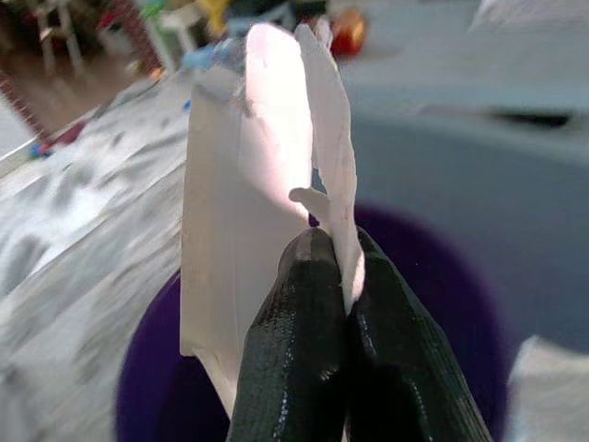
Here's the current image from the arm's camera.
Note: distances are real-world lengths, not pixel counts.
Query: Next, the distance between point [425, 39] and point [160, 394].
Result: 34.9 inches
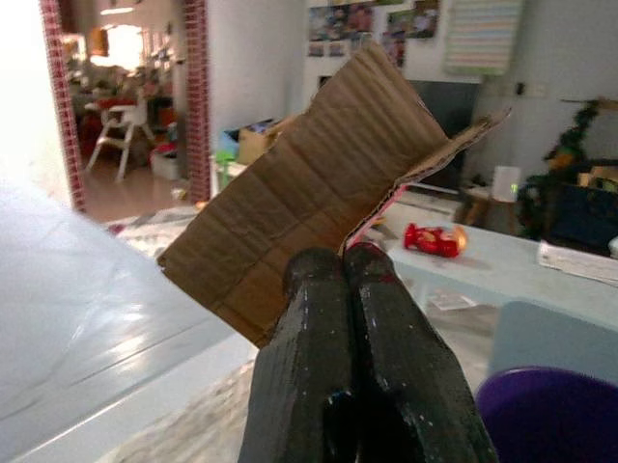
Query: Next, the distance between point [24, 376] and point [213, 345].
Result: 5.8 inches
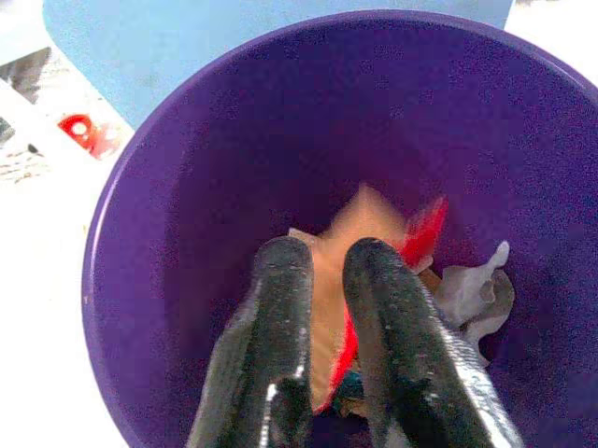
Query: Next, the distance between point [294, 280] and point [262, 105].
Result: 8.8 inches
